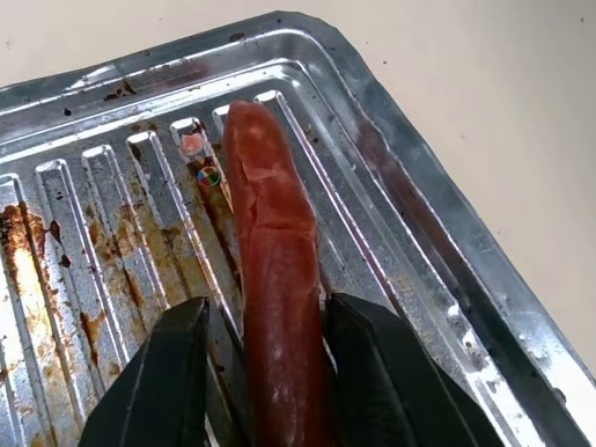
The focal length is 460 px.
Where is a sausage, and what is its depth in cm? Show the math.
Location: (278, 343)
Edges: (245, 305), (318, 298)
Span in the image = √((318 − 245)² + (305 − 298)²) = 73 px
True span ≈ 1.5 cm
Distance from the camera = focal length × true span / span in the image = 460 × 1.5 / 73 = 9.5 cm
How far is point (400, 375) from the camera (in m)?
0.068
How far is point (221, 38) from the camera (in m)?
0.137
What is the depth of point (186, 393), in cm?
6.7
